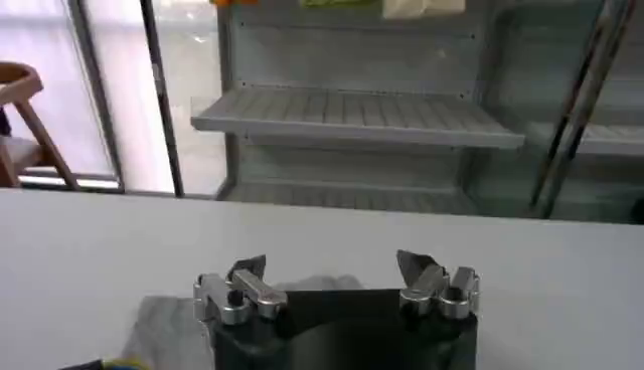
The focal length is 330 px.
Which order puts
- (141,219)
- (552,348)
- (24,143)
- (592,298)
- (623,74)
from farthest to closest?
1. (24,143)
2. (623,74)
3. (141,219)
4. (592,298)
5. (552,348)

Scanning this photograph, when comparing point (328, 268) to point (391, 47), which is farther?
point (391, 47)

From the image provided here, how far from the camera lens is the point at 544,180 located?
83.0 cm

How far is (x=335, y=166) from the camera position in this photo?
4.348ft

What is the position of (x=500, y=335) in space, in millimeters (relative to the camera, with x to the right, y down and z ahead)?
(132, 109, 250)

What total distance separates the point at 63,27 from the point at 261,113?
1164 millimetres

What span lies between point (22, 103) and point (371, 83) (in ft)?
4.146

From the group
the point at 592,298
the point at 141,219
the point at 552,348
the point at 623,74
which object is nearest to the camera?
the point at 552,348

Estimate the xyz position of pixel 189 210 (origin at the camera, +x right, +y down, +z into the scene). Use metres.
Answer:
(-0.156, 0.022, 0.380)

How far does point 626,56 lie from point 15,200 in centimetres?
159.7

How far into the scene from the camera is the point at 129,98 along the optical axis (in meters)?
1.525

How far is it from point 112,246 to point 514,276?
0.383m

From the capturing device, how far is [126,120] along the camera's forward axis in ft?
5.172

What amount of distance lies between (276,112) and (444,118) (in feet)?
1.630

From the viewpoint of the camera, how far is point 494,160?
1.101m

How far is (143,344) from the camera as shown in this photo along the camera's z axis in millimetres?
229

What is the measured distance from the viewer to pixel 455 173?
51.05 inches

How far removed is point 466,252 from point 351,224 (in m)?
0.122

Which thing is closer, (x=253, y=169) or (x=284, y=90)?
(x=284, y=90)

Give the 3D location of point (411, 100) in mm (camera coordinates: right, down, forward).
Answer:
(290, -311, 1135)

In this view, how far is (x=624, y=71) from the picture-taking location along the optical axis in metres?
1.118

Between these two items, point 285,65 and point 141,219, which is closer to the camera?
point 141,219

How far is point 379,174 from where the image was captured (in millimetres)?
1329
